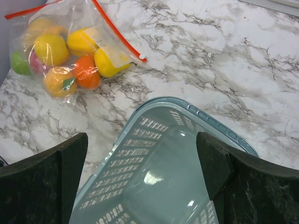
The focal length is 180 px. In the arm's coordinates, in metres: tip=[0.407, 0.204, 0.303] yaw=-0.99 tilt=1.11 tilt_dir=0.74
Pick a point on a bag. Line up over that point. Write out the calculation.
Bag: at (66, 42)
Spot straight below the gripper: (185, 144)
Error right in the image: about -0.290 m
Error up in the image: about 0.272 m
Image right, in the arm's axes = (cos(yaw), sin(yaw)) = (cos(-0.99), sin(-0.99)) = (0.549, -0.836)
Image up, in the arm's axes = (-sin(yaw), cos(yaw)) = (0.836, 0.549)
Move = error right * image right + error up * image up = -0.290 * (0.549, -0.836) + 0.272 * (0.836, 0.549) = (0.068, 0.392) m
Goal = tip + move = (0.407, 0.204) + (0.068, 0.392) = (0.475, 0.596) m
Distance to move = sqrt(0.068^2 + 0.392^2) = 0.398 m
Already lined up (within 0.02 m)? 0.398 >= 0.02, so no
